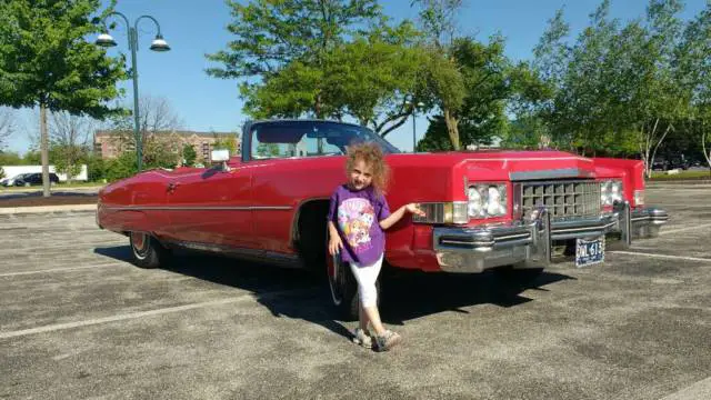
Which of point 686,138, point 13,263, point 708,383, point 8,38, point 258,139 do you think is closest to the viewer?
point 708,383

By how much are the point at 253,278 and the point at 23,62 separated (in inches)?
697

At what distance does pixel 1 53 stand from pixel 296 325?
19.8 meters

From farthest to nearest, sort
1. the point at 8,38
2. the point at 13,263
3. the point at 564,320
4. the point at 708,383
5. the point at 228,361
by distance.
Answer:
the point at 8,38 > the point at 13,263 > the point at 564,320 > the point at 228,361 > the point at 708,383

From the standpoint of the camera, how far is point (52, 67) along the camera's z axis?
1928 cm

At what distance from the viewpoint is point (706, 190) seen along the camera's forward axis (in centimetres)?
2017

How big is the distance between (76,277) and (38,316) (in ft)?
5.78

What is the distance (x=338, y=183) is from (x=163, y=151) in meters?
48.0

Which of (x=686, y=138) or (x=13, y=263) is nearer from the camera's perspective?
(x=13, y=263)

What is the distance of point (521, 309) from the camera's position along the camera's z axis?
13.7 feet

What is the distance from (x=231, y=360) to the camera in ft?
10.6

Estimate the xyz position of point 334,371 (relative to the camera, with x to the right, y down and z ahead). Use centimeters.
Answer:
(-11, 93, 299)

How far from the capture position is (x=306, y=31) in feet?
76.1

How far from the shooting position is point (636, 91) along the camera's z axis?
94.9 ft

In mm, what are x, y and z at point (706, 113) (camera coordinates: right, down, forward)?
(18244, -4482, 28672)

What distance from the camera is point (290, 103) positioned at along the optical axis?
21969 millimetres

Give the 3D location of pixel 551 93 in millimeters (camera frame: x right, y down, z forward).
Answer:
(11791, -6380, 33125)

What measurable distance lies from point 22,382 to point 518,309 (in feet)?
10.7

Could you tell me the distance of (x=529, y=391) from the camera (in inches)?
104

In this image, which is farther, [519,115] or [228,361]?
[519,115]

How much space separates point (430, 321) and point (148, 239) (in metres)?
3.89

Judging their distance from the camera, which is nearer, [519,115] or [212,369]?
[212,369]

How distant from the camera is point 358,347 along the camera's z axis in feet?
11.2
